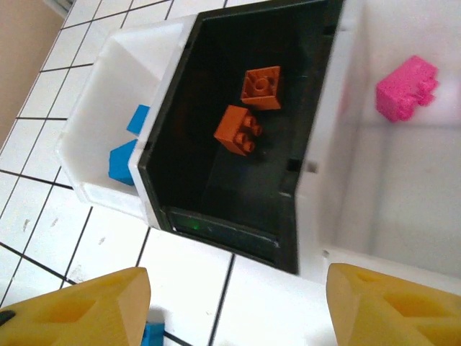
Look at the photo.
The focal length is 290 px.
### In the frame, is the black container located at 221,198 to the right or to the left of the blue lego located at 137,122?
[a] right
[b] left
a

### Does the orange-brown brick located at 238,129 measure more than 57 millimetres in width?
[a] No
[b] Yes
a

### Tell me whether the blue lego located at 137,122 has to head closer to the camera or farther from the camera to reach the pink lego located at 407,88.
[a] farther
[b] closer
b

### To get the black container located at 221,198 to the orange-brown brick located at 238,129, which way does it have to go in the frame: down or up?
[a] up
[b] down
a

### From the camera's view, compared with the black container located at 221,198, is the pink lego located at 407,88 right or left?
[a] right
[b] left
a

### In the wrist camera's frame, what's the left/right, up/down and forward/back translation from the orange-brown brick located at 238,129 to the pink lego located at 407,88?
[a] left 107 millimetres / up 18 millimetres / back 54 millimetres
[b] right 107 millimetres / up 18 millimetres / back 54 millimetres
b

